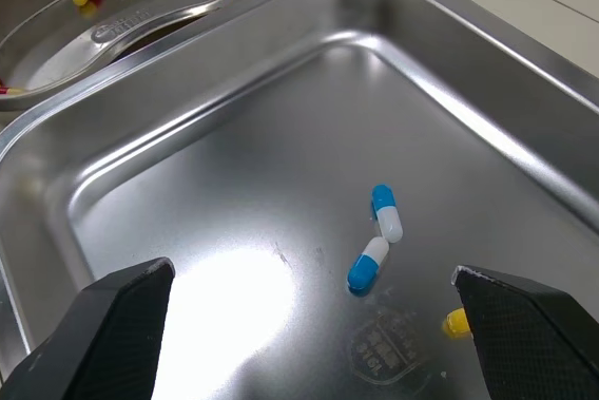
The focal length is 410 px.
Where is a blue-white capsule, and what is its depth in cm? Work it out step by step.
Location: (383, 196)
Edges: (379, 185), (394, 242)
Span in pixels = √((394 − 379)² + (242 − 185)²) = 59 px
Actual span ≈ 2.3 cm
Depth = focal length × actual span / span in pixels = 410 × 2.3 / 59 = 16.0 cm
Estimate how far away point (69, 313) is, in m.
0.068
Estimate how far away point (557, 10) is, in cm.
20.9
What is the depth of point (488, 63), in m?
0.161
